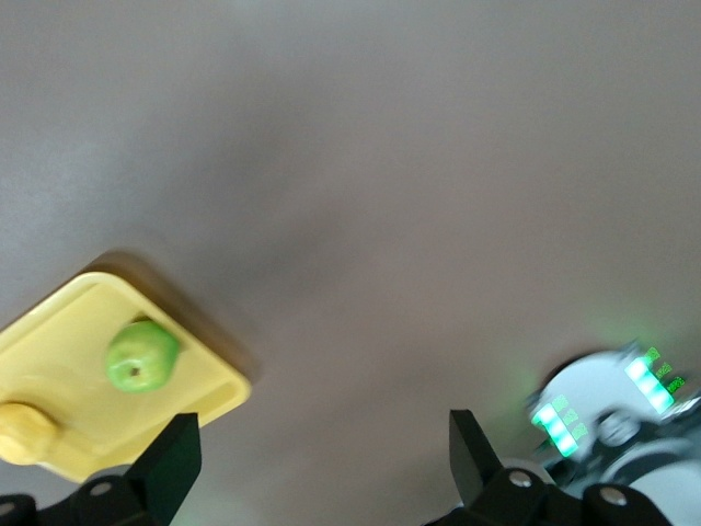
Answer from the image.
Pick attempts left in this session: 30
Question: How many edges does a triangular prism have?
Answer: A triangular prism has nine edges.

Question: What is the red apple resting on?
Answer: The apple is actually green, and it rests on a yellow tray.

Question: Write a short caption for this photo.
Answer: A green apple on a yellow tray, seen from a robot's gripper.

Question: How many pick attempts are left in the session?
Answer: 30 attempts

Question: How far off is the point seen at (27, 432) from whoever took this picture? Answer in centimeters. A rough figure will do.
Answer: 55

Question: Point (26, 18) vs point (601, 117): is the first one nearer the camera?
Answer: yes

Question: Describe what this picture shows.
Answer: A yellow tray holding a green apple and a rounded yellow object sits on a grey surface, with black gripper fingers at the bottom edge and a white device with glowing green lights at the lower right.

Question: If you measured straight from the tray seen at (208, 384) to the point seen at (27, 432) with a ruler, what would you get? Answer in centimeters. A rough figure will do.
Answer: 23

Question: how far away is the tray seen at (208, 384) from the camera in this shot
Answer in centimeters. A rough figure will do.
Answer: 60

